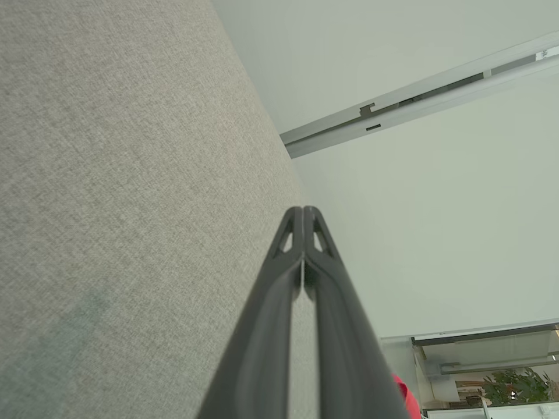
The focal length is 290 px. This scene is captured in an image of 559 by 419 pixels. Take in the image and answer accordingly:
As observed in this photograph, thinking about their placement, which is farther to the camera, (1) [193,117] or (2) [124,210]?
(1) [193,117]

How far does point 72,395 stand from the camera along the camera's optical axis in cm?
12.7

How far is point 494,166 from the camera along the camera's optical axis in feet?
2.19

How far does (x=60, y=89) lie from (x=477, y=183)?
0.85 m

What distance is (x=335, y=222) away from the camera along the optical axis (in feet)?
2.87

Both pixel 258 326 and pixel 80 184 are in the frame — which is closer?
pixel 258 326

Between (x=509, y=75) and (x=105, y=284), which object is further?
(x=509, y=75)

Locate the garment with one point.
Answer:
[407, 396]

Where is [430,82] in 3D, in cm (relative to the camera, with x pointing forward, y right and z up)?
(58.0, 33.2, 27.9)

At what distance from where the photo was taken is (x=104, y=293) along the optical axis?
0.15 meters

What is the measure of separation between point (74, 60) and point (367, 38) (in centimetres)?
56.5

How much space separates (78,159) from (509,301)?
128.5cm

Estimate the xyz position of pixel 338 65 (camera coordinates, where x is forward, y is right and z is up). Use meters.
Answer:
(0.598, 0.133, 0.320)

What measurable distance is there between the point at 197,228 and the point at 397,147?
0.63 meters

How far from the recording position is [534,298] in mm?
920

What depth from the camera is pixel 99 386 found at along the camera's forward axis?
0.449 ft

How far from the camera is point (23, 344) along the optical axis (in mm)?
117

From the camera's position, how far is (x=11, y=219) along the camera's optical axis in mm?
121
